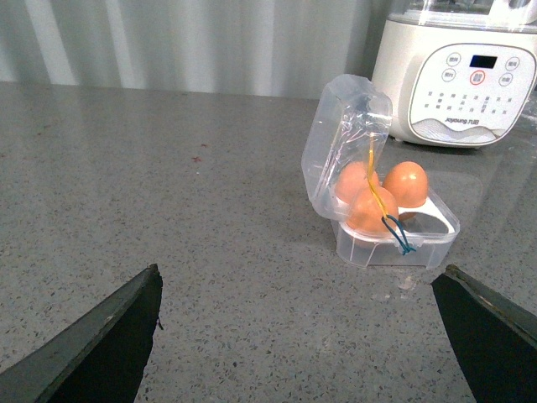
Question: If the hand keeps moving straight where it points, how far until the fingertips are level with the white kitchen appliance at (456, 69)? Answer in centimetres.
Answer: 37.9cm.

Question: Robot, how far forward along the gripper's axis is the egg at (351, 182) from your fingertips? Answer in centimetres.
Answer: 13.6cm.

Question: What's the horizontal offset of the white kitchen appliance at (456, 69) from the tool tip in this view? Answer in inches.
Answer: Right by 9.2in.

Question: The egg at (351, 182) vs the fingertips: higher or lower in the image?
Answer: Higher.

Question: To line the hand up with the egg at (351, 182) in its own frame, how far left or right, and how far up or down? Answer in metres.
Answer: Right by 0.050m, down by 0.035m.

